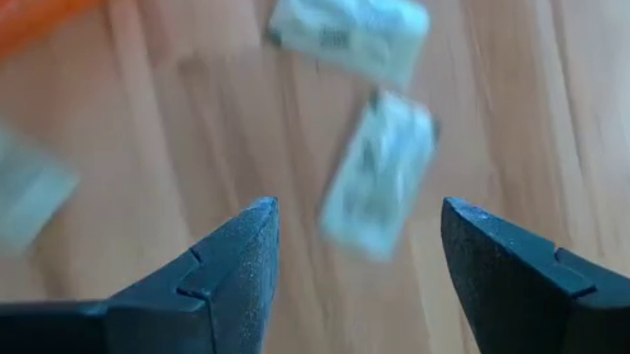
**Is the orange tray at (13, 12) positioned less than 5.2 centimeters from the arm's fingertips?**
no

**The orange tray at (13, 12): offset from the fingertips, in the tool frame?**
9.7 centimeters to the left / 5.0 centimeters up / 2.3 centimeters forward

